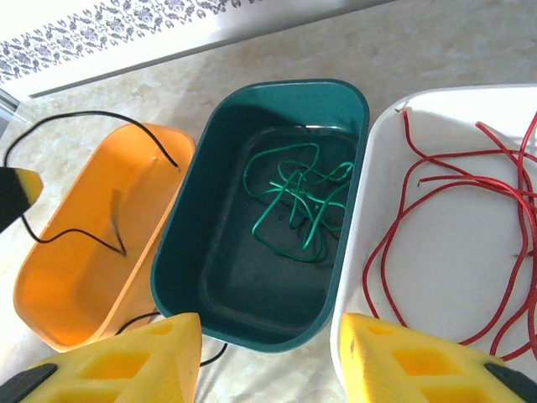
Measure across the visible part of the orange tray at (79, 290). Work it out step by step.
True size: about 24.0 cm
Edges: (51, 345), (184, 133)
Apparent size = sqrt((184 - 51)^2 + (345 - 133)^2) = 250 px
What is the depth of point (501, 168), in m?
0.277
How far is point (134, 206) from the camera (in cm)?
42.7
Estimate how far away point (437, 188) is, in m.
0.288
